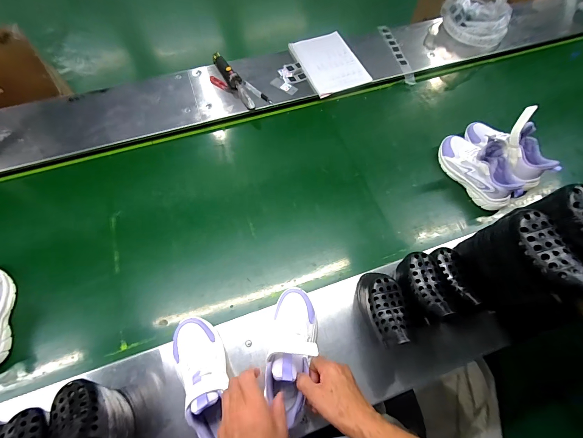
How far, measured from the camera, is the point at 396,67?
0.933 meters

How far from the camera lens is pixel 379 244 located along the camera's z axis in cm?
70.6

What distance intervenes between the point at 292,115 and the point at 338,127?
0.483 ft

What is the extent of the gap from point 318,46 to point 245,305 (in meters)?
0.855

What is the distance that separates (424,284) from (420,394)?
883 millimetres

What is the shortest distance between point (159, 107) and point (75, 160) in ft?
0.905

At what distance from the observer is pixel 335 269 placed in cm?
66.1

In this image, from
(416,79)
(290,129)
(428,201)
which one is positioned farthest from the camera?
(416,79)

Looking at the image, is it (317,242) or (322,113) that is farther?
(322,113)

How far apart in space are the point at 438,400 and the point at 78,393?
3.885 feet

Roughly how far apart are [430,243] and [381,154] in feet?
0.941

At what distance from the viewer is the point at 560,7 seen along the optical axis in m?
1.160

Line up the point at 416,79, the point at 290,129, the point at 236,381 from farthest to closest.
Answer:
the point at 416,79
the point at 290,129
the point at 236,381

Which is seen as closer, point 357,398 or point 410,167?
point 357,398

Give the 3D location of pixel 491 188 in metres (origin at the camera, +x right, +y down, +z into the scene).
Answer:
(0.506, -0.077, 0.700)

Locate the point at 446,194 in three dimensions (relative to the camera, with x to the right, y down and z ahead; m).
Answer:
(0.439, -0.068, 0.784)

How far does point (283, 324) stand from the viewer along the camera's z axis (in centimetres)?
54.6

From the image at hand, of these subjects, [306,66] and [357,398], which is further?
[306,66]

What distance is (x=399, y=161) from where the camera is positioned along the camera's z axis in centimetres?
79.2

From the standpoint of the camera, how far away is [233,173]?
775 millimetres

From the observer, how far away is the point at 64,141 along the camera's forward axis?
0.836 metres

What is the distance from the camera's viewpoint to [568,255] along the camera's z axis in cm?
40.7

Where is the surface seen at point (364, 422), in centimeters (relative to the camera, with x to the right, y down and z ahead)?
(9.8, 27.4, 37.4)
